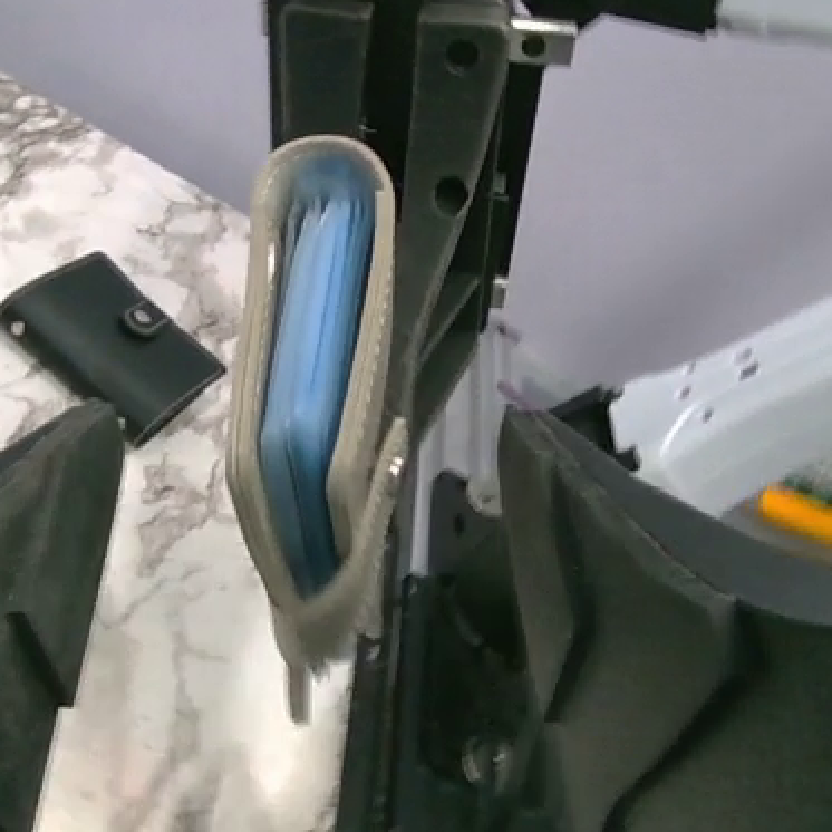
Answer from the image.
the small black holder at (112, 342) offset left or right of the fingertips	Left by 12cm
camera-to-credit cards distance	14cm
